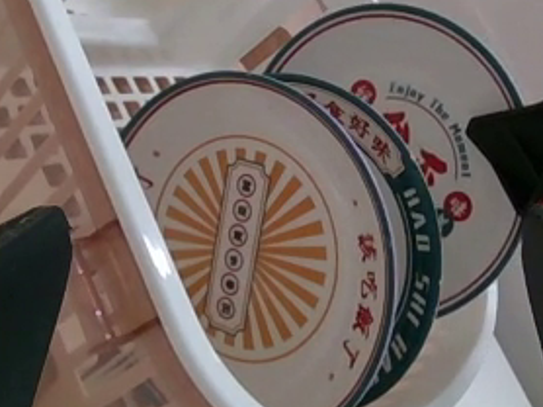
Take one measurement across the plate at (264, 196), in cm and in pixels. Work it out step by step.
Physical size ~ 18.2 cm
Edges: (208, 74), (356, 404)
Size in pixels = sqrt((356 - 208)**2 + (404 - 74)**2) = 362 px
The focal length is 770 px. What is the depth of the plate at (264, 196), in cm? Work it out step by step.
Depth = focal length * physical size / size in pixels = 770 * 18.2 / 362 = 38.7 cm
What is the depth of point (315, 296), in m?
0.385
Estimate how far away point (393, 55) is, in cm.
46.6
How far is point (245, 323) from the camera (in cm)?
40.5
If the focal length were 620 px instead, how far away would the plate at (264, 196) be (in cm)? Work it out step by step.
Depth = focal length * physical size / size in pixels = 620 * 18.2 / 362 = 31.2 cm
